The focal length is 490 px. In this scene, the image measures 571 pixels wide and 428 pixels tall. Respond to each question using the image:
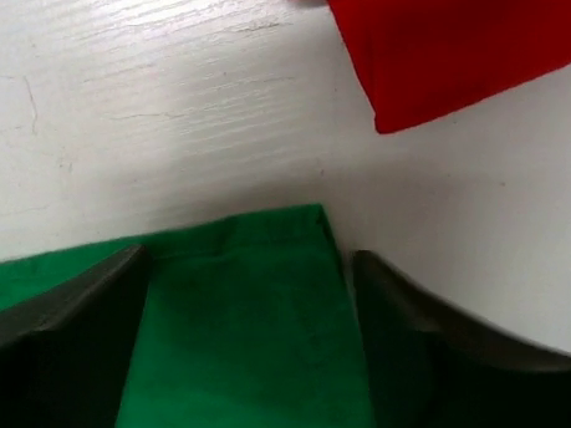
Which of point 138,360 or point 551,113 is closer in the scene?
point 551,113

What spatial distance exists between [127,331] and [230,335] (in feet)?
0.14

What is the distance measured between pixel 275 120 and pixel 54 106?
0.212ft

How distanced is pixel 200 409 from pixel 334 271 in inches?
2.93

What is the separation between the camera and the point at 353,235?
0.490 ft

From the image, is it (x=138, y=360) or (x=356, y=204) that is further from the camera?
(x=138, y=360)

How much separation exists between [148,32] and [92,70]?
20mm

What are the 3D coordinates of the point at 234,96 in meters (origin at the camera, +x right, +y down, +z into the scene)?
(-0.014, -0.033, 0.135)

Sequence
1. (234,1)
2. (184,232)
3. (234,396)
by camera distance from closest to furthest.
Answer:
(234,1) → (184,232) → (234,396)

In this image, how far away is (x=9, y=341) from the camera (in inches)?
3.02

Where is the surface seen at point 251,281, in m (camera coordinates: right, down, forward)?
(-0.011, 0.022, 0.156)

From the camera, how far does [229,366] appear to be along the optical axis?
169mm

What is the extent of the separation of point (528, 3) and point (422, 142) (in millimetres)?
45

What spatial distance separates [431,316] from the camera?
3.71 inches

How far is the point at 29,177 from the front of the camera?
0.480ft

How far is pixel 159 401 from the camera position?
0.577 feet

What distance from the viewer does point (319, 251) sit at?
150mm

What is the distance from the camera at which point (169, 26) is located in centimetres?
12.9

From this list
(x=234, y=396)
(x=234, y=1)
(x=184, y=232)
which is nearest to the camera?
(x=234, y=1)

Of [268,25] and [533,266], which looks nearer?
[268,25]

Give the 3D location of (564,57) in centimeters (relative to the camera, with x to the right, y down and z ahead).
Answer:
(6.2, -3.5, 10.9)

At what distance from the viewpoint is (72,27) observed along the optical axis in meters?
0.13

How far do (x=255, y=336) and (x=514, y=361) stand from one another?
0.348 feet
